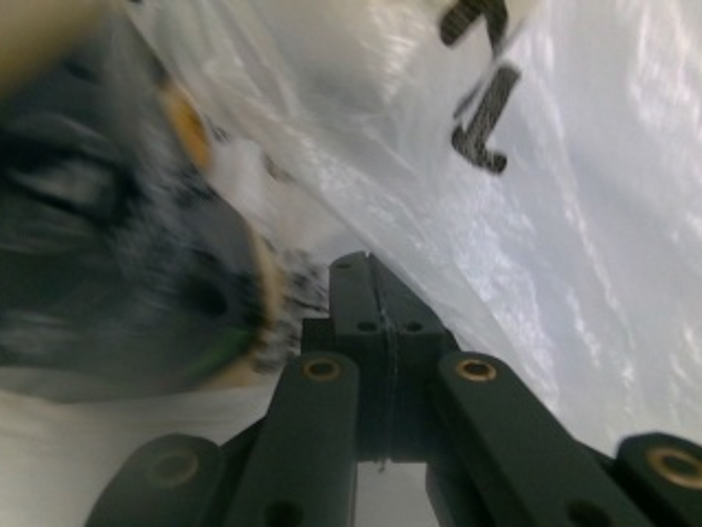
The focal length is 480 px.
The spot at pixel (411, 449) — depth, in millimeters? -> ~80mm
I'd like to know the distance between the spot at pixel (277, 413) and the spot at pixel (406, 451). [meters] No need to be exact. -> ~0.03m
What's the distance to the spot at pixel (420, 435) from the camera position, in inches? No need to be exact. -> ~3in
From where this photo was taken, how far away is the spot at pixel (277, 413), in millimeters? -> ~60mm
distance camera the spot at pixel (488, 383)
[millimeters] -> ~68mm
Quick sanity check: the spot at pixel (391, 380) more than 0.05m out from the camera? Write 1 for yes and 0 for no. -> 1
